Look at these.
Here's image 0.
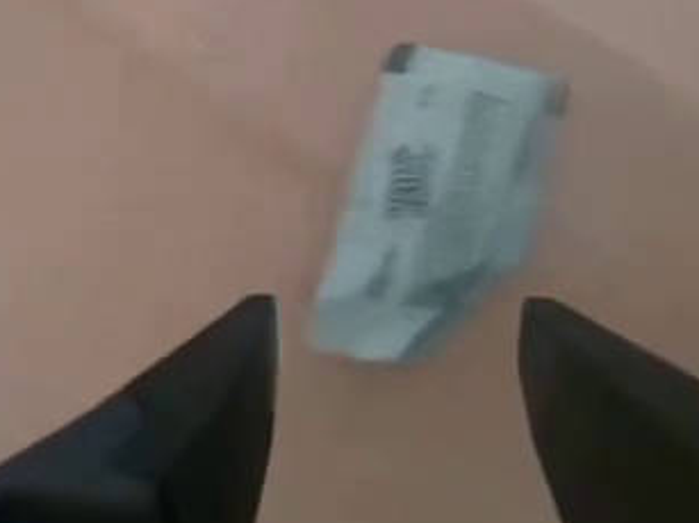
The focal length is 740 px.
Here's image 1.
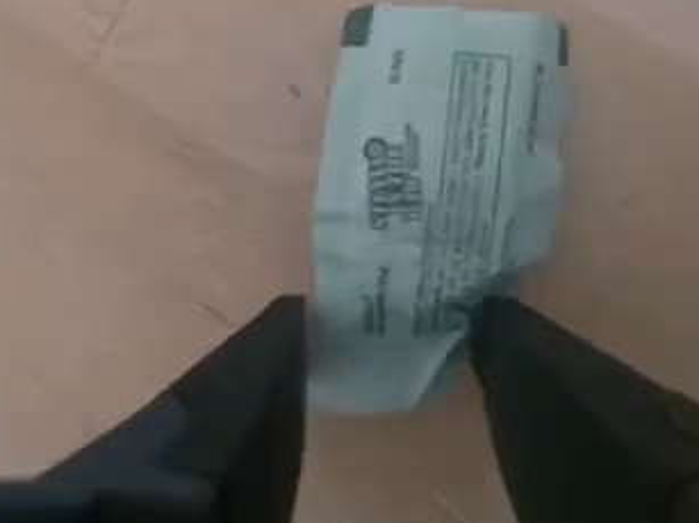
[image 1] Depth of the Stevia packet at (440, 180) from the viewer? 0.095 m
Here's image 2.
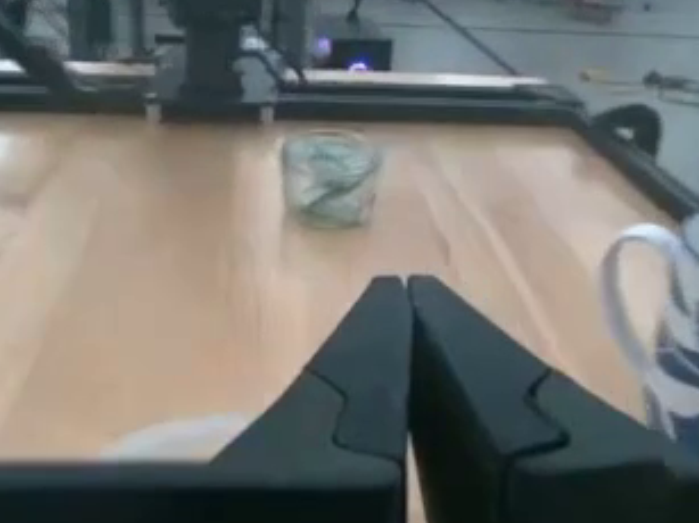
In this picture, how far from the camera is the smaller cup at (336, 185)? 0.512 m
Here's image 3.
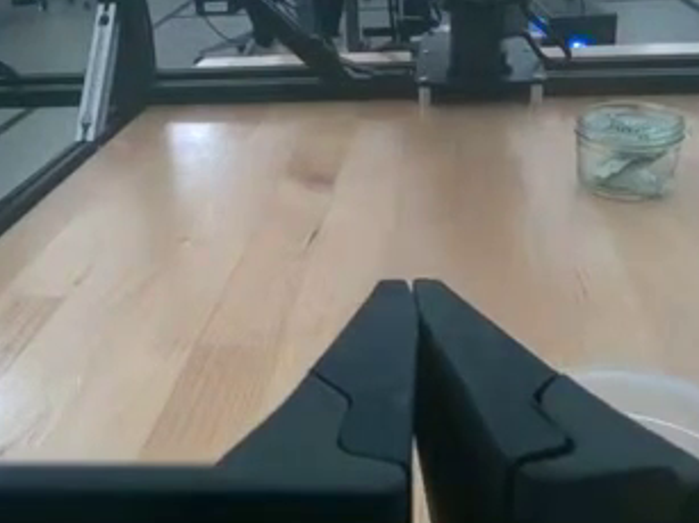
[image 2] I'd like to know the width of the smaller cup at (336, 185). 0.067 m
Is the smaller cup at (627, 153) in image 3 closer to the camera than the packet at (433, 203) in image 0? nope
